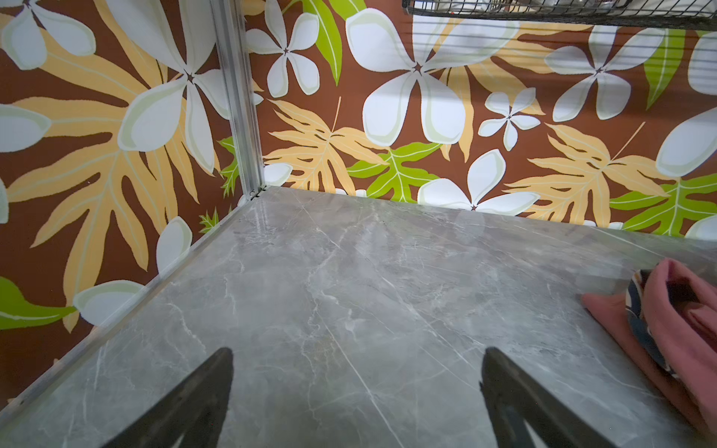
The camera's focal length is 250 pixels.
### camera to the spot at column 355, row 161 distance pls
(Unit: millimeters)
521 mm from the camera.

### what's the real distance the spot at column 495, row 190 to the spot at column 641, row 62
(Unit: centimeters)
25.5 cm

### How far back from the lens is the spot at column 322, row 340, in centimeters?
It's about 25.0 cm away.

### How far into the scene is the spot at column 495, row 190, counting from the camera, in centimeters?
Looks like 50.2 cm.

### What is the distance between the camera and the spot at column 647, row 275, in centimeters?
It's 27.4 cm away.

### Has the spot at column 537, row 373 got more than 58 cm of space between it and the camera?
nope

